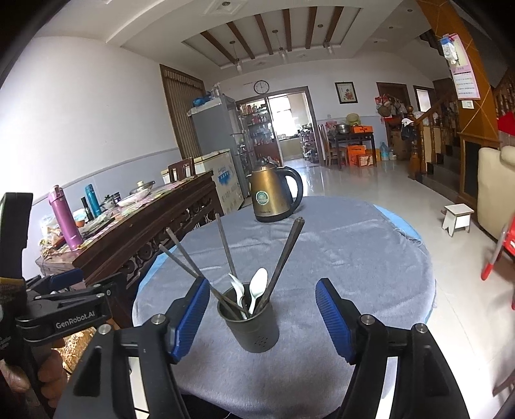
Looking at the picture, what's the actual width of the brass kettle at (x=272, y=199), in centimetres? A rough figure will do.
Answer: About 20cm
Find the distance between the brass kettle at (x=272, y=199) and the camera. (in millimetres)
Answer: About 703mm
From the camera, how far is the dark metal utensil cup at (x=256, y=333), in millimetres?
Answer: About 253mm
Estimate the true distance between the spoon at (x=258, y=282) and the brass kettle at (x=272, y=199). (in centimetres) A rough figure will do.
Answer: About 46cm
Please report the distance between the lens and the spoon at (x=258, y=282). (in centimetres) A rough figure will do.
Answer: About 28cm
